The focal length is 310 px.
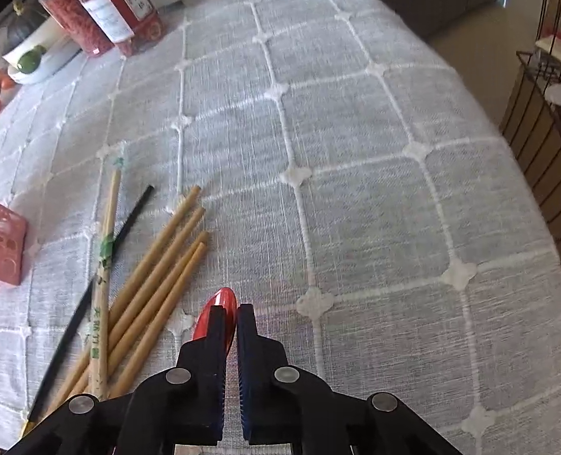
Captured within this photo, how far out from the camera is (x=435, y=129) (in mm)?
160

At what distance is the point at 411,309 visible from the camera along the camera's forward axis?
5.13 inches

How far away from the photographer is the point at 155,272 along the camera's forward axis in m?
0.162

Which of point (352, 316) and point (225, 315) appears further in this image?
point (352, 316)

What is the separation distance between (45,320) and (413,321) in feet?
0.765

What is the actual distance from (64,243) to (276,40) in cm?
22.7

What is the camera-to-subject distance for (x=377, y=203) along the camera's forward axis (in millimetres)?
154

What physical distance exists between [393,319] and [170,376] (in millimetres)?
99

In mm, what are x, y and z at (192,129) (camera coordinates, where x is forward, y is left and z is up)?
(202, 59, 68)

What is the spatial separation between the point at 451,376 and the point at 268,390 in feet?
0.300

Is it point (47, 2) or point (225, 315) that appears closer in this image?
point (225, 315)

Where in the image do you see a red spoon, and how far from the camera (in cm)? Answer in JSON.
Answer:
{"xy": [230, 306], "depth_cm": 12.1}

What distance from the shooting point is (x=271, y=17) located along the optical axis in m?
0.231

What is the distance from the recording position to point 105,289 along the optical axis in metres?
0.163

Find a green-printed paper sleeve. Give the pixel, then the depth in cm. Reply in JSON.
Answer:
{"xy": [103, 278], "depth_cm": 16.5}

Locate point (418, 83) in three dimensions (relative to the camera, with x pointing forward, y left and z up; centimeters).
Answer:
(17.5, -9.3, 9.2)

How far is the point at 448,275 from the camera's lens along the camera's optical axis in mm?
131

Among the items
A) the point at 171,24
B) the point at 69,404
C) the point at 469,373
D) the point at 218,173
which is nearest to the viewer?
the point at 69,404

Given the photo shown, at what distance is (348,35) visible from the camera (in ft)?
0.664
